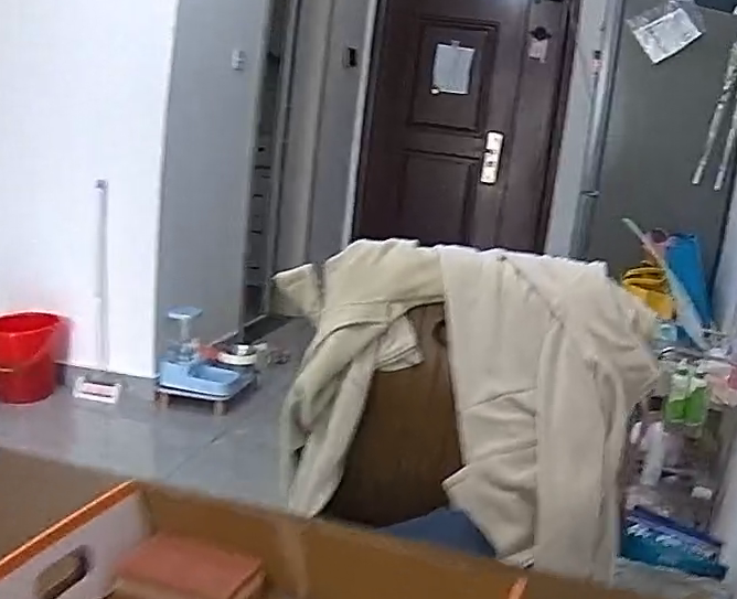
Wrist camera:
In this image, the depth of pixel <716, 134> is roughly 2.785 meters.
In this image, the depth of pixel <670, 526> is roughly 1.896 meters.
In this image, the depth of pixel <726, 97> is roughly 2.745 meters.
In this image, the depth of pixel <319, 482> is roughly 1.235 meters.
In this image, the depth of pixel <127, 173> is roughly 2.951 meters.
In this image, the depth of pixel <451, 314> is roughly 1.214 meters.
